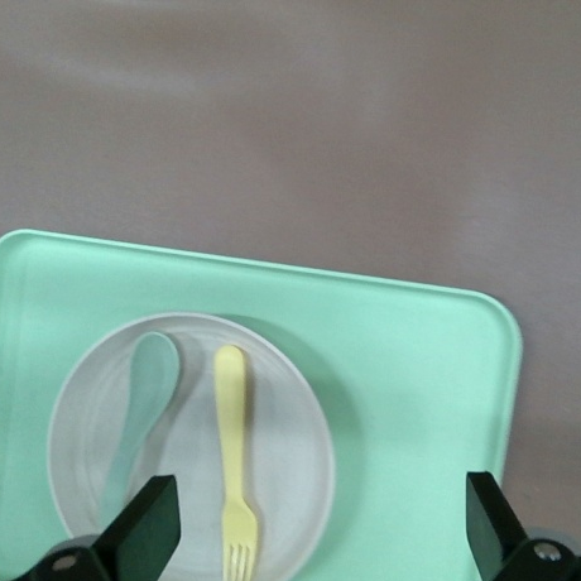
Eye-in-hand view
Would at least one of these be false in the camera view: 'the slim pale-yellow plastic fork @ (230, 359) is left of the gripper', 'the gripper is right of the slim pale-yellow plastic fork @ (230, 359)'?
No

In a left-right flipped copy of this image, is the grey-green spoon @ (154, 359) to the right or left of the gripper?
Right

